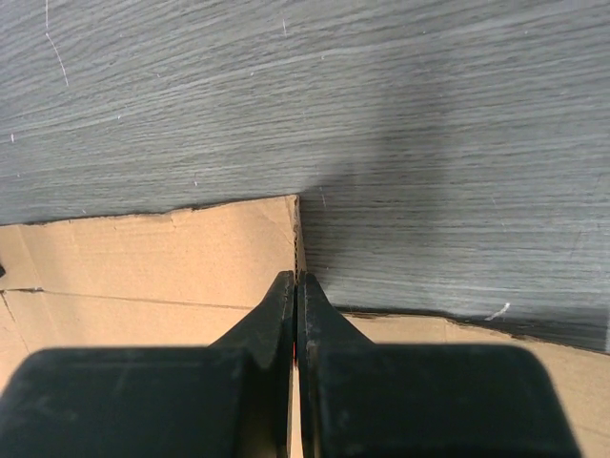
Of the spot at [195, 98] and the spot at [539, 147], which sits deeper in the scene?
the spot at [195, 98]
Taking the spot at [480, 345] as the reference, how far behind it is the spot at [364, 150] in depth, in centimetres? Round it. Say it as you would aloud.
twelve centimetres
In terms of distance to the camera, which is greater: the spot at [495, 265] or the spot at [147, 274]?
the spot at [147, 274]
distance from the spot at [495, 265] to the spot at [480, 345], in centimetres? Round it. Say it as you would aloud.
thirteen centimetres
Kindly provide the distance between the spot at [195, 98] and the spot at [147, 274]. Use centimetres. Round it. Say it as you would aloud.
twelve centimetres
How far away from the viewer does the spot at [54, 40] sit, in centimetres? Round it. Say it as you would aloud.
twenty-one centimetres
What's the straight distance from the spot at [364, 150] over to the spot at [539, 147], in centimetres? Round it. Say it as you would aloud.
six centimetres
